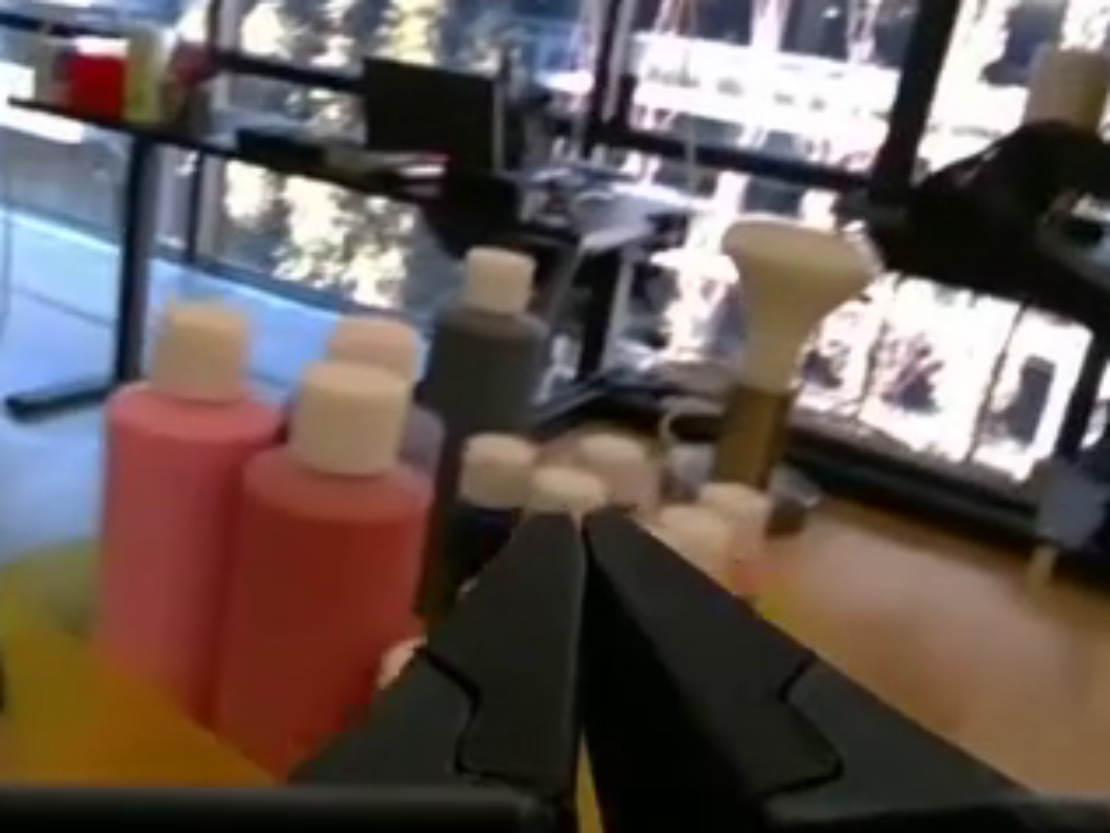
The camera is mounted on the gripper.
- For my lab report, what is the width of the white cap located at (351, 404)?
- 0.028 meters.
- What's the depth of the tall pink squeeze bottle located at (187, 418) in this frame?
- 0.314 meters.
